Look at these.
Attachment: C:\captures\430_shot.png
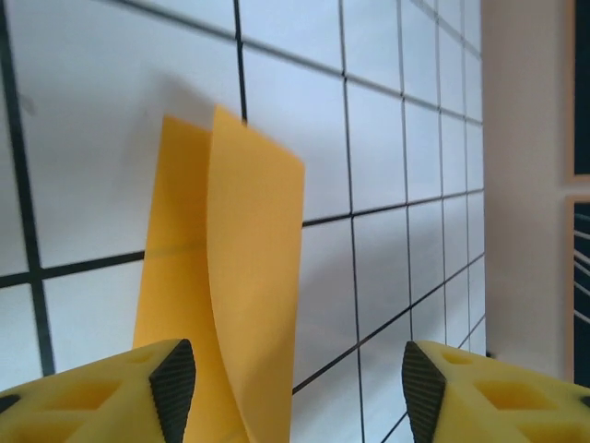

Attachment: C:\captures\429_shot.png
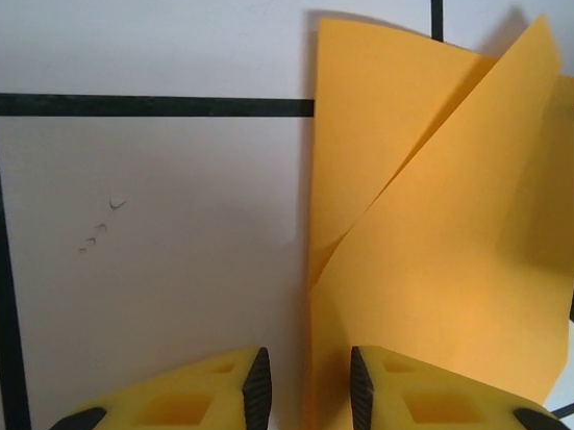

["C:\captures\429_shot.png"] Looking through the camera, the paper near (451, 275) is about 11.1 cm away.
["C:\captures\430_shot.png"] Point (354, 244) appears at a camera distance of 27.6 cm.
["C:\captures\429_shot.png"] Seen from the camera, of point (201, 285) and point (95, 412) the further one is point (201, 285).
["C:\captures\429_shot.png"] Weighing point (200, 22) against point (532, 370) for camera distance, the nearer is point (200, 22).
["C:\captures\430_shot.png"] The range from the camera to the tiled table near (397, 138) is 33.0 cm.
